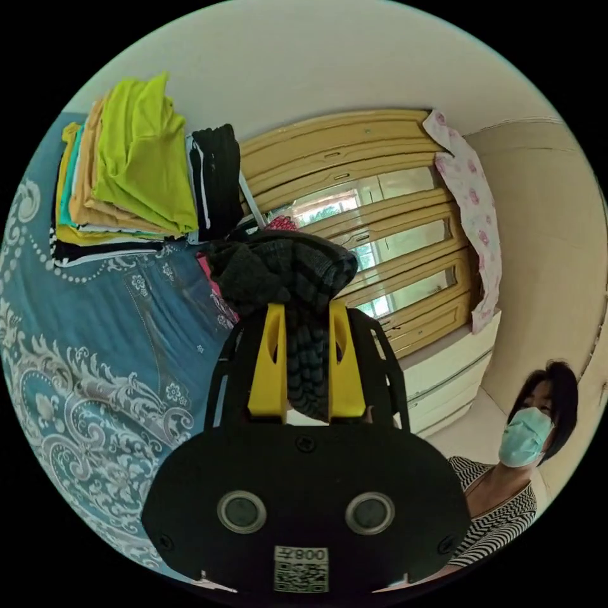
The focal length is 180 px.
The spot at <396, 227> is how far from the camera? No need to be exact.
0.98 m

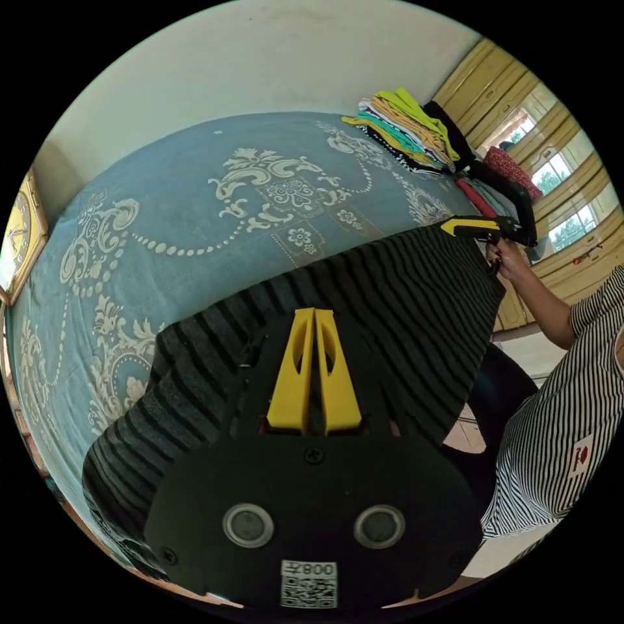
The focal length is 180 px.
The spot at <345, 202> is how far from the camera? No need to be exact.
0.33 m

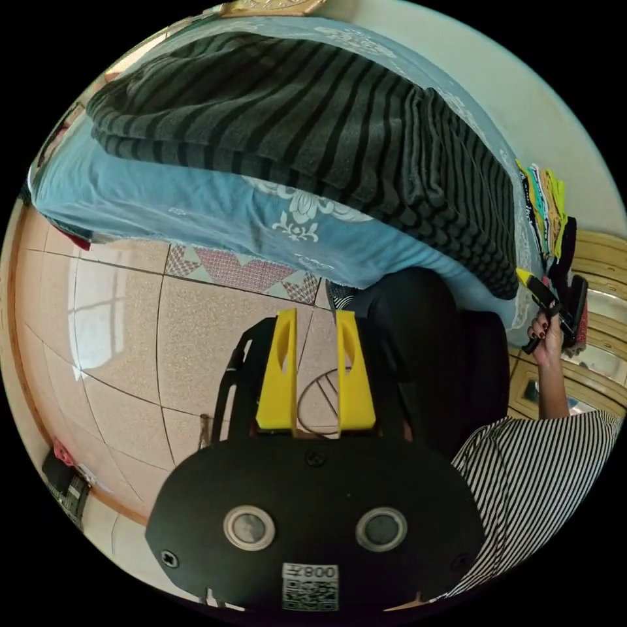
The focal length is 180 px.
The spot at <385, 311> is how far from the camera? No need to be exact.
0.30 m

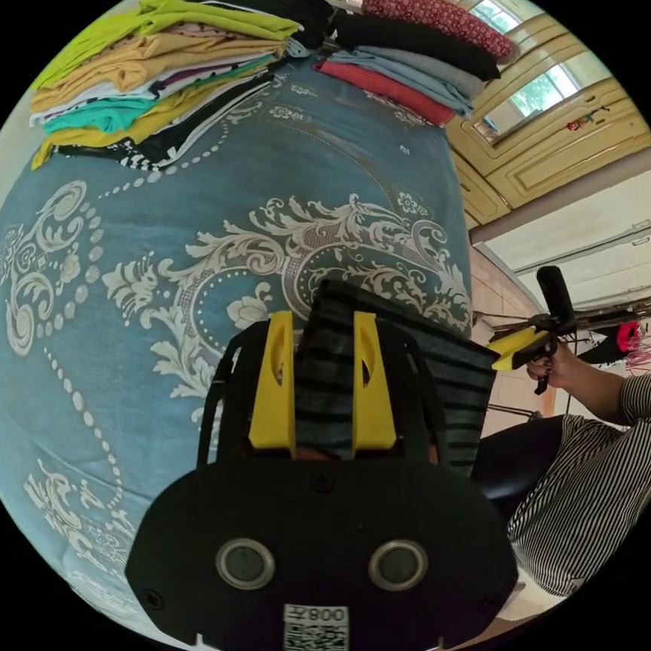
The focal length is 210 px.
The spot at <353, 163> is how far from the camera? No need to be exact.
0.27 m

